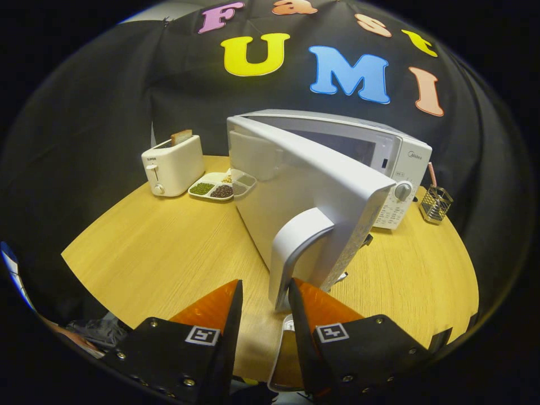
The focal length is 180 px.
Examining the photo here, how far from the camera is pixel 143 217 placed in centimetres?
43.4

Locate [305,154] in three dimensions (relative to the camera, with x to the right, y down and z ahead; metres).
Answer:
(0.027, -0.042, 0.136)

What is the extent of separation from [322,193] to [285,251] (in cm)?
5.3

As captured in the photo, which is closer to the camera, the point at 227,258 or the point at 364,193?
the point at 364,193

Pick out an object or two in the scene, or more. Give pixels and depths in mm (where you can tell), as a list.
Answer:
- white toaster [173,166]: 469 mm
- bread slice [181,137]: 512 mm
- white microwave [397,154]: 272 mm
- round wooden table [163,241]: 362 mm
- wire holder [435,203]

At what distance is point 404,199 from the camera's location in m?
0.31

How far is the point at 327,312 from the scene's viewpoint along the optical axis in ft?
0.28

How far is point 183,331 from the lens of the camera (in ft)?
0.19

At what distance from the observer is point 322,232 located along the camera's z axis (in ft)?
0.38

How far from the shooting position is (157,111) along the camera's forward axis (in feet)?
2.54

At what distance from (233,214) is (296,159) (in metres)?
0.32

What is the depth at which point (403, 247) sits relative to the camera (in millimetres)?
332

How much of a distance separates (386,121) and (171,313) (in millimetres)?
966

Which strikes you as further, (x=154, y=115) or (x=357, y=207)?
(x=154, y=115)

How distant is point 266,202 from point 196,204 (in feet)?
1.05

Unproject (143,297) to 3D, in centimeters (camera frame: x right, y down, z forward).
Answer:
(-23.2, 19.8, 23.4)

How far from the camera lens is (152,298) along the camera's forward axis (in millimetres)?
236

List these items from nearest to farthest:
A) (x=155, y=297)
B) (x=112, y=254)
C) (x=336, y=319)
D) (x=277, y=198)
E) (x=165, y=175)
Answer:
(x=336, y=319)
(x=277, y=198)
(x=155, y=297)
(x=112, y=254)
(x=165, y=175)
